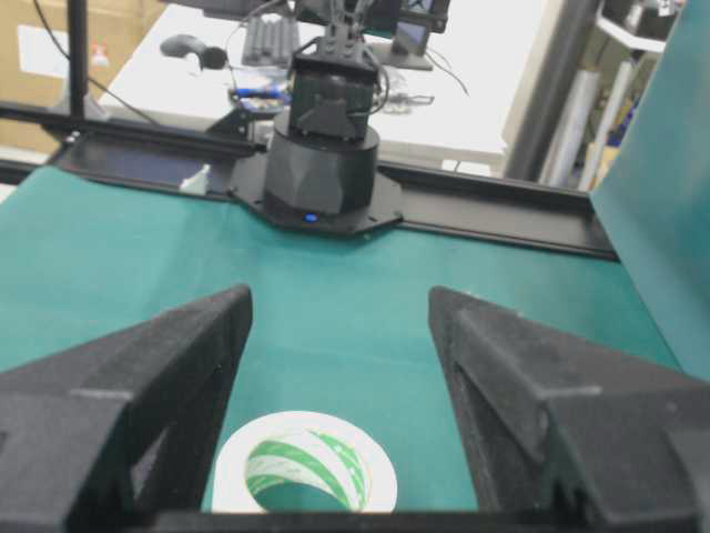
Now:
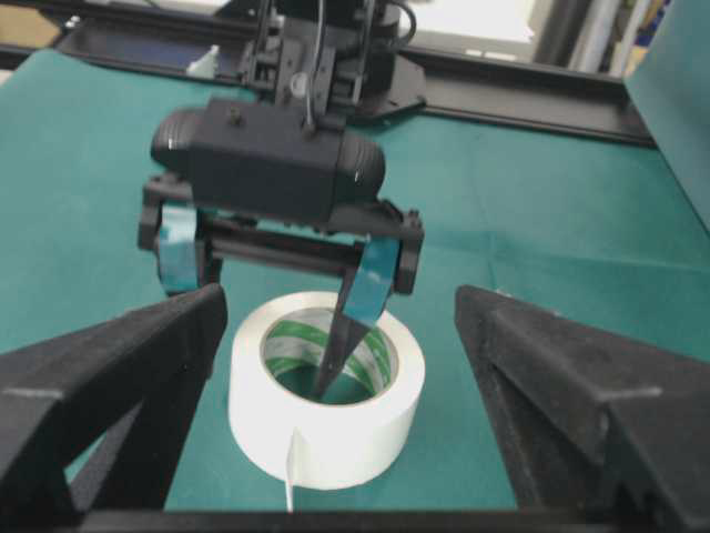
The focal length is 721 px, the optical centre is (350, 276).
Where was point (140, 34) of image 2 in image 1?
[136, 150]
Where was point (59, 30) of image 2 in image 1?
[59, 145]
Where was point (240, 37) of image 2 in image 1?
[230, 153]
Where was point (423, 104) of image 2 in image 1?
[400, 220]
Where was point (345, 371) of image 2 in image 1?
[322, 486]
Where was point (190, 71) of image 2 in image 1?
[183, 187]
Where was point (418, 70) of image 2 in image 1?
[396, 186]
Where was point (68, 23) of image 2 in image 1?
[68, 138]
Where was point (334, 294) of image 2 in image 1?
[312, 413]
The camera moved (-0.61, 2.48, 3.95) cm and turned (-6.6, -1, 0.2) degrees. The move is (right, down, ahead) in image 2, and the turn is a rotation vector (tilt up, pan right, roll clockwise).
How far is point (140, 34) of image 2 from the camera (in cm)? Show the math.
Match in image 1: (136, 150)
Lens distortion: small
Without the rotation = (136, 150) rotated by (6.6, 1, -0.2) degrees = (143, 64)
Parallax in y = 64 - 34 = 30 px
Pixels from centre = 64 - 276 = -212 px
Depth = (focal length * move down - pixels from centre * move ahead) / parallax = (721 * 2.48 - (-212) * 3.95) / 30 = (1788.08 - (-837.4)) / 30 = 2625.48 / 30 = 87.5 cm
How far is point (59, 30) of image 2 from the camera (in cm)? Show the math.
Match in image 1: (59, 145)
Lens distortion: small
Without the rotation = (59, 145) rotated by (6.6, 1, -0.2) degrees = (65, 59)
Parallax in y = 59 - 30 = 29 px
Pixels from centre = 59 - 276 = -217 px
Depth = (focal length * move down - pixels from centre * move ahead) / parallax = (721 * 2.48 - (-217) * 3.95) / 29 = (1788.08 - (-857.15)) / 29 = 2645.23 / 29 = 91.2 cm
